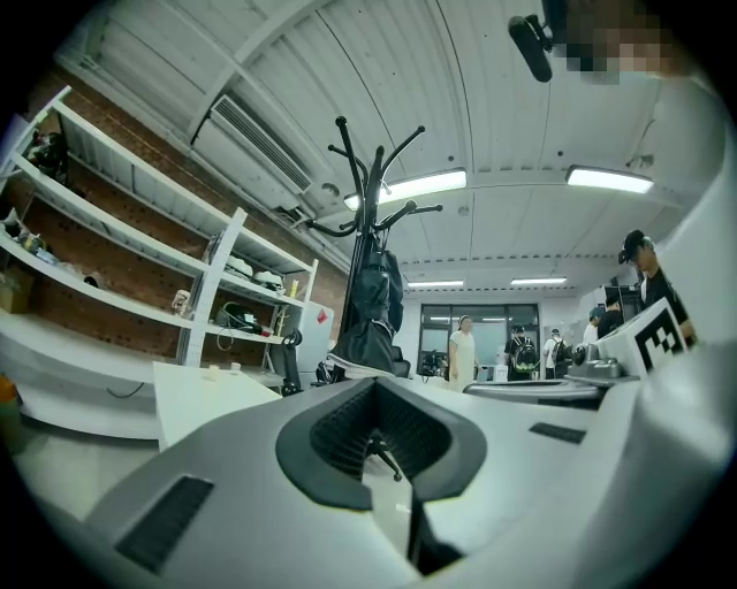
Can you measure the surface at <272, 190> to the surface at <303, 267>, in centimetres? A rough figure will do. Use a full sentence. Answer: The distance from the surface at <272, 190> to the surface at <303, 267> is 98 centimetres.
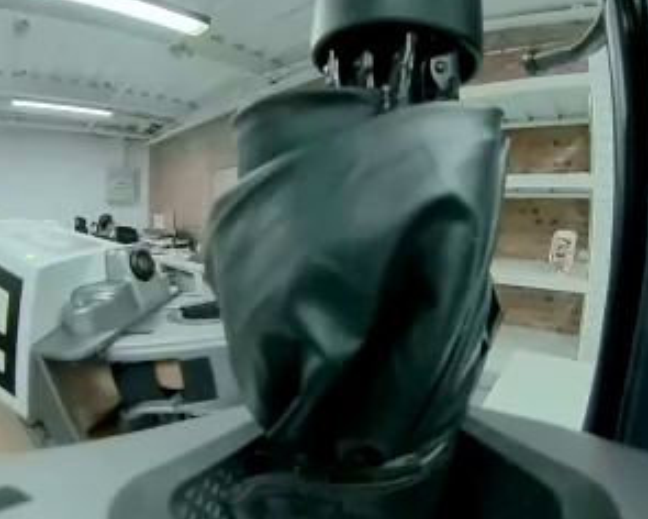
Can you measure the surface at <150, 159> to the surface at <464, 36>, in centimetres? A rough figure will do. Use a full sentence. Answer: The distance from the surface at <150, 159> to the surface at <464, 36> is 584 centimetres.
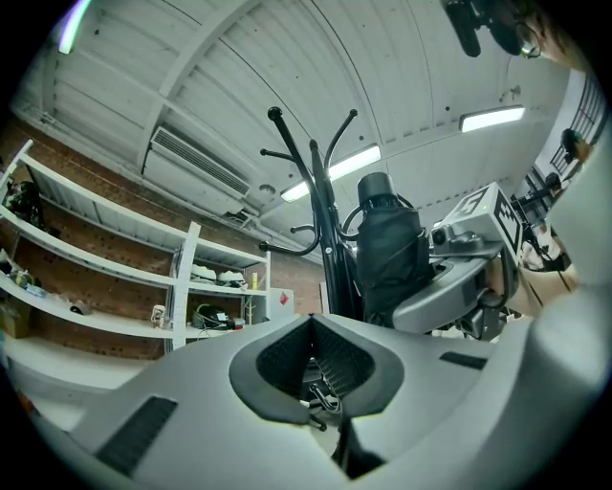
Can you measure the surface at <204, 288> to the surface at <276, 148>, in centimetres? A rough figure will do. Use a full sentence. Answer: The distance from the surface at <204, 288> to the surface at <276, 148> is 163 centimetres.
